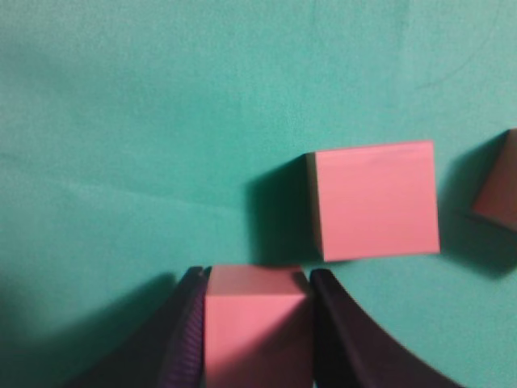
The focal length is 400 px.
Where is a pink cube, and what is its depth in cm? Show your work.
Position in the image: (257, 306)
Endpoints: (205, 326), (311, 326)
Apparent size = 311 - 205 = 106 px
Physical size ≈ 2.8 cm
Depth = focal length · physical size / apparent size = 400 · 2.8 / 106 = 10.6 cm
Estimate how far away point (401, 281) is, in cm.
13.7
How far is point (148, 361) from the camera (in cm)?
7.2
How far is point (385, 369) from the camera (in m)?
0.07
